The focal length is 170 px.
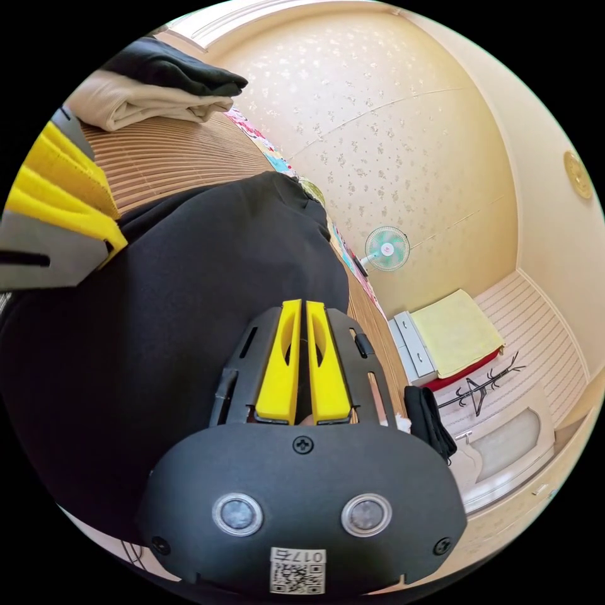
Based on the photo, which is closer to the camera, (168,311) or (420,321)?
(168,311)

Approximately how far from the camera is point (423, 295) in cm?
259.3

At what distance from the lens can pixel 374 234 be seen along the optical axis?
63.40 inches

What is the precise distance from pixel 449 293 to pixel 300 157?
320.8cm

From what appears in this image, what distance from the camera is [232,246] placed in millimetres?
137

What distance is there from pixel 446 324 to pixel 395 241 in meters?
1.85

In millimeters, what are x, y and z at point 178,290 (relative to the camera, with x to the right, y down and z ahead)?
(-69, -12, 82)

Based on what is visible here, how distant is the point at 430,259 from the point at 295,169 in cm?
214.9

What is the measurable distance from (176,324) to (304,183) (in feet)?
4.92

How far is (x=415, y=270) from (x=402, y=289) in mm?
377

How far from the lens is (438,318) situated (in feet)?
8.11

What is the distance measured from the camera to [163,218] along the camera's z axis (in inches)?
3.31

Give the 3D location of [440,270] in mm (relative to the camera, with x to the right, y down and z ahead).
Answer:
(2143, -668, 2203)

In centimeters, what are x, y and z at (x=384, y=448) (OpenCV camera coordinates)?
(2.6, 4.3, 4.2)

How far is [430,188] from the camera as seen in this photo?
1.40 metres

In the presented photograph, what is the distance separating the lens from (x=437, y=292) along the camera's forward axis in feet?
8.28

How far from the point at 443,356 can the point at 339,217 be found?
7.778ft

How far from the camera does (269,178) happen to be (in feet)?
1.09

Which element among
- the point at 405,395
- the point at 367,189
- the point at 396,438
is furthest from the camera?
the point at 367,189

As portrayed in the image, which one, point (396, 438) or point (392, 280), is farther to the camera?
point (392, 280)

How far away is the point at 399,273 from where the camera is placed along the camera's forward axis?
2269 mm

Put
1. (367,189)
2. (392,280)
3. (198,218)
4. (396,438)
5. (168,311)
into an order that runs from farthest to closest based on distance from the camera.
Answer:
(392,280)
(367,189)
(198,218)
(168,311)
(396,438)

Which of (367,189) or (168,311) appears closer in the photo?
(168,311)
